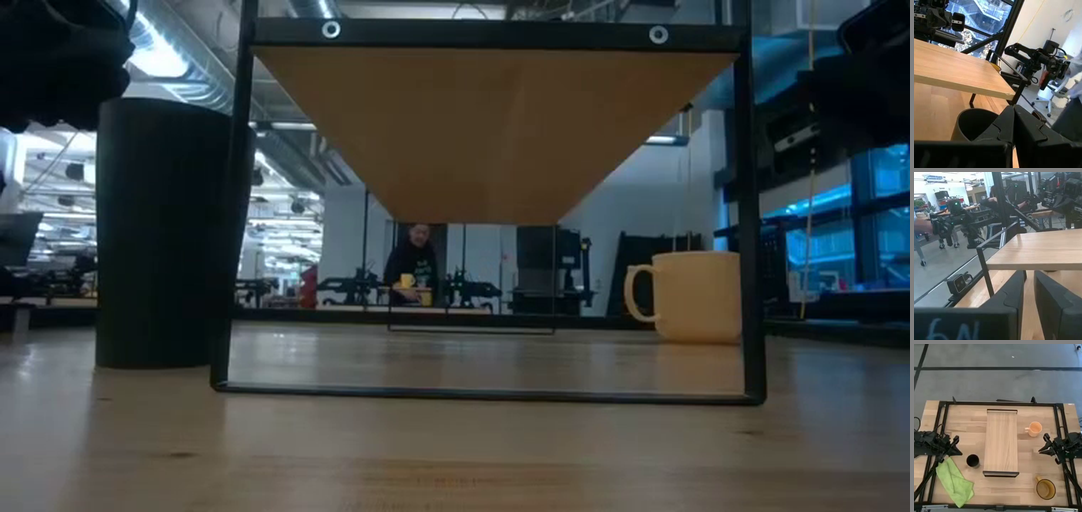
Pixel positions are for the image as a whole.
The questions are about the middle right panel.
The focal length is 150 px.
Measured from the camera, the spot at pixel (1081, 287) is 0.37 m away.
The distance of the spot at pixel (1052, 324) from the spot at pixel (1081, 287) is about 0.37 m.
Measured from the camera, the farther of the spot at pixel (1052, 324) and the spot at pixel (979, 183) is the spot at pixel (979, 183).
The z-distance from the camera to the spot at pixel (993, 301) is 0.07 m.
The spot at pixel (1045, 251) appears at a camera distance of 0.27 m.
